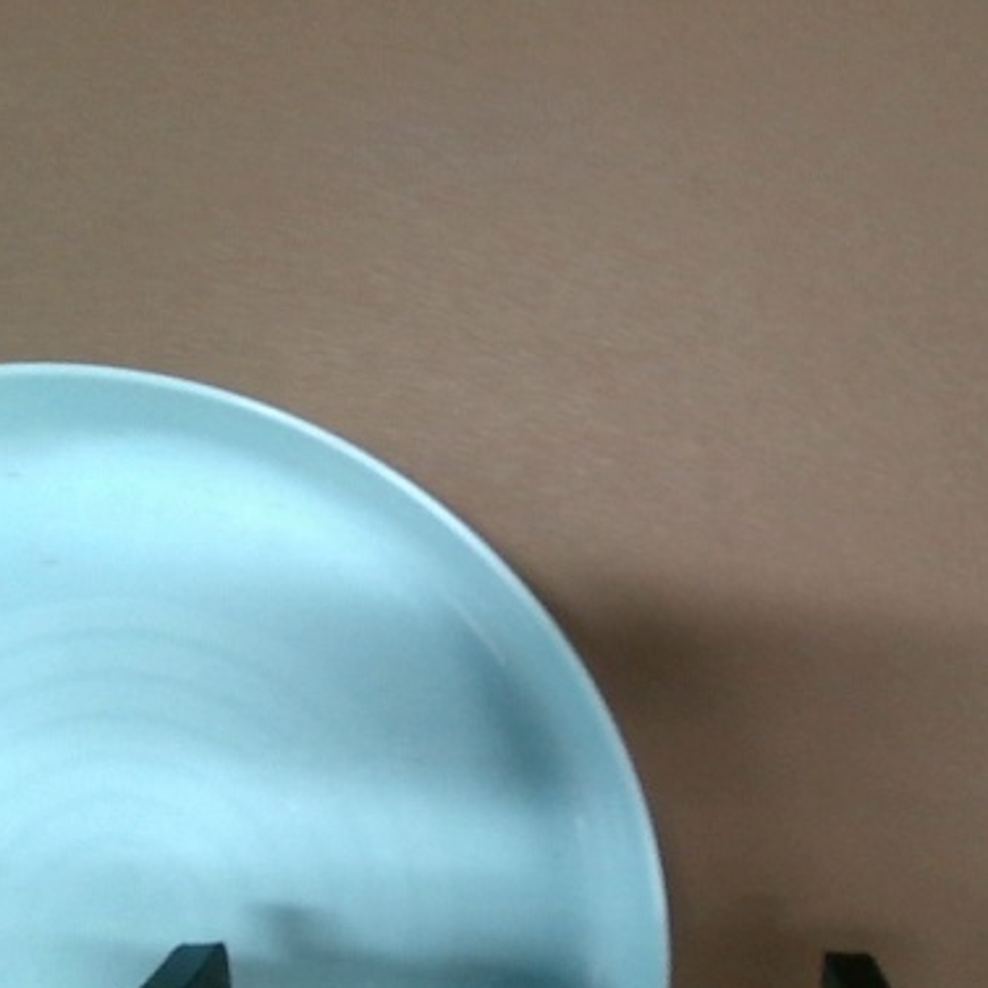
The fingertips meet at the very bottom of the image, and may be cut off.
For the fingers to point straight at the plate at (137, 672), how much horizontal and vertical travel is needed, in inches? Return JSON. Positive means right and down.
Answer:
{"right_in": -2.6, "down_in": -1.9}
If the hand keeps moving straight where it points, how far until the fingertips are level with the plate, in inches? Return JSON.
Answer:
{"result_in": 0.4}
